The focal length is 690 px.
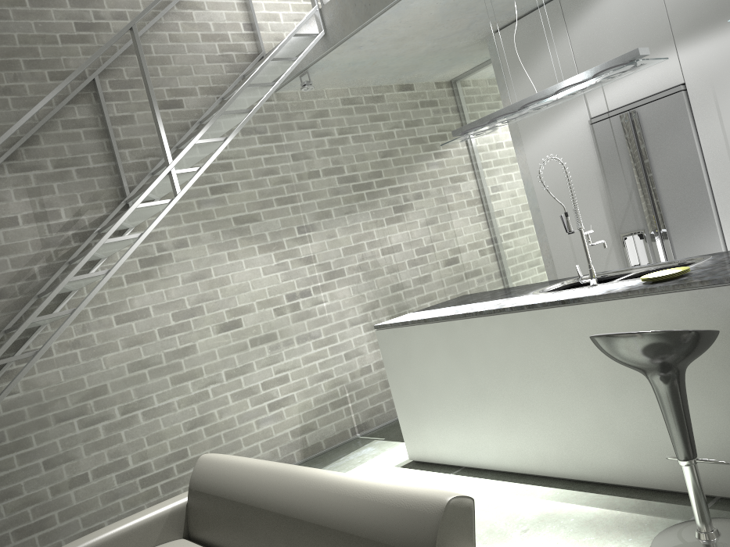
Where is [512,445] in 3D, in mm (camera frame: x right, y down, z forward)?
(845, 981, 3954)

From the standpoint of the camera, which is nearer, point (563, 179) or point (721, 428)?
point (721, 428)

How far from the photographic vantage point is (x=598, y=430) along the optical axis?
136 inches

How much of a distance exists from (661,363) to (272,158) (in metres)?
3.95

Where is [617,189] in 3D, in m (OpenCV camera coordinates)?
(1.88, -0.63, 5.15)

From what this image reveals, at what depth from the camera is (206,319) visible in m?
5.22

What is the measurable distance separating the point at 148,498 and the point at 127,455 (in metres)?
0.34

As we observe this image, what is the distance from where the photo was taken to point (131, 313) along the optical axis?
16.1 feet

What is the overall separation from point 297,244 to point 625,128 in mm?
2685

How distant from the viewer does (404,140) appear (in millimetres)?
6638

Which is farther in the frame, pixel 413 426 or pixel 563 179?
pixel 563 179

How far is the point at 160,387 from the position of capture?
16.2ft

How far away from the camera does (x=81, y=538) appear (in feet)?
10.1

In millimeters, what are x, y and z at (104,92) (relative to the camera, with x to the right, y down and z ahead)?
(-1877, -1305, 5016)

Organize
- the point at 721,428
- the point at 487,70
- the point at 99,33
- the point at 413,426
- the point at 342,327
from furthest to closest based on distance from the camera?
the point at 487,70 > the point at 342,327 > the point at 99,33 > the point at 413,426 > the point at 721,428

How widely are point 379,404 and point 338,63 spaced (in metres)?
2.88

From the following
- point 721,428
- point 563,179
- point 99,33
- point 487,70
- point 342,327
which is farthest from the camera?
point 487,70

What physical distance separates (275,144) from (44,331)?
7.68 feet

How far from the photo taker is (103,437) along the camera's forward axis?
4677 mm

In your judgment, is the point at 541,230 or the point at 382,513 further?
the point at 541,230

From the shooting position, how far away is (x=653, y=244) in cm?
500

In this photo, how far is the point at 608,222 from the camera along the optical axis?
5.32m

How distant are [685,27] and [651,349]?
3036 millimetres
